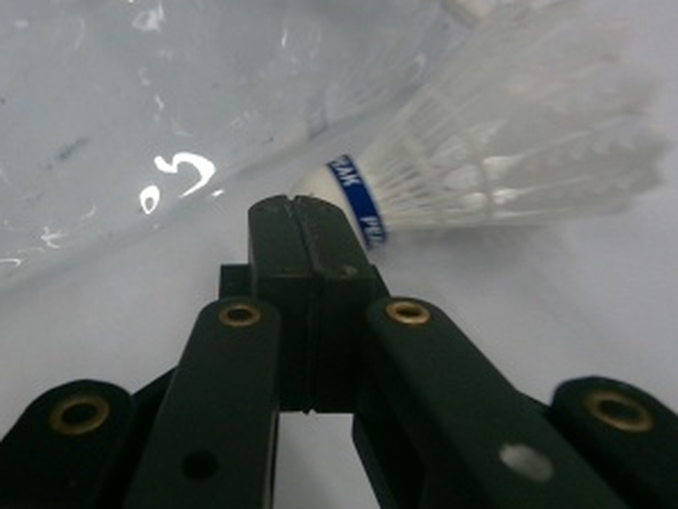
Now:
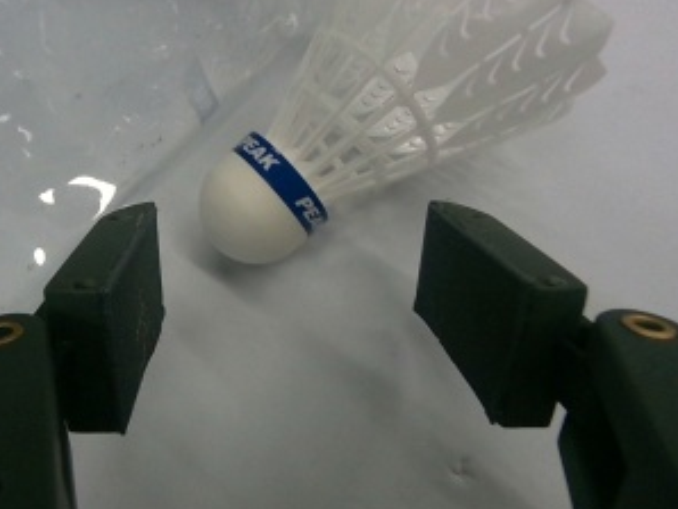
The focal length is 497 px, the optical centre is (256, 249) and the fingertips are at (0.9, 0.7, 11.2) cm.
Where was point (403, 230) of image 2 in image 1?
[453, 274]
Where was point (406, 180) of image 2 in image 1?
[464, 231]
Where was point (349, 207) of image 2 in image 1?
[408, 238]
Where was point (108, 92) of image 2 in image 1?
[238, 88]
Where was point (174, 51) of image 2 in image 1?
[304, 70]
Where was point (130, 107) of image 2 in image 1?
[253, 106]
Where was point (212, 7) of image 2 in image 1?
[350, 42]
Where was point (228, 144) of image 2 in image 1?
[324, 159]
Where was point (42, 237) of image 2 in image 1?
[152, 191]
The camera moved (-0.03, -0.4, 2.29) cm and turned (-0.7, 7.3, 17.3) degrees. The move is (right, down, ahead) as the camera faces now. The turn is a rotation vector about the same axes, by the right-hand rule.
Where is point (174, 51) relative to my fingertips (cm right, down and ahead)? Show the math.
Same point in image 1: (304, 70)
Lens distortion: small
Without the rotation = (304, 70) rotated by (0.7, -7.3, -17.3) degrees = (185, 66)
Parallax in y = 66 - 51 = 15 px
Pixels from centre = 66 - 249 = -183 px
Depth = (focal length × move down - pixels from centre × move ahead) / parallax = (497 × (-0.4) - (-183) × 2.29) / 15 = (-198.8 - (-419.07)) / 15 = 220.27 / 15 = 14.7 cm
Right of the camera = (x - centre x) × depth / focal length = (174 - 256) × 14.7 / 497 = -2.4 cm
Down from the camera = (y - centre y) × depth / focal length = (51 - 249) × 14.7 / 497 = -5.9 cm
Offset = (right, down, depth) - fingertips = (-2.4, -5.9, 14.7) - (0.9, 0.7, 11.2) = (-3.3, -6.6, 3.5) cm
Between the fingers? no
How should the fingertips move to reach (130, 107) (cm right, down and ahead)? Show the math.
Same point in image 1: (253, 106)
Lens distortion: small
Without the rotation = (253, 106) rotated by (0.7, -7.3, -17.3) degrees = (146, 114)
Parallax in x = 146 - 130 = 16 px
Pixels from centre = 146 - 256 = -110 px
Depth = (focal length × move right - pixels from centre × move ahead) / parallax = (497 × (-0.03) - (-110) × 2.29) / 16 = (-14.91 - (-251.9)) / 16 = 236.99 / 16 = 14.8 cm
Right of the camera = (x - centre x) × depth / focal length = (130 - 256) × 14.8 / 497 = -3.8 cm
Down from the camera = (y - centre y) × depth / focal length = (107 - 249) × 14.8 / 497 = -4.2 cm
Offset = (right, down, depth) - fingertips = (-3.8, -4.2, 14.8) - (0.9, 0.7, 11.2) = (-4.7, -4.9, 3.6) cm
Between the fingers? no
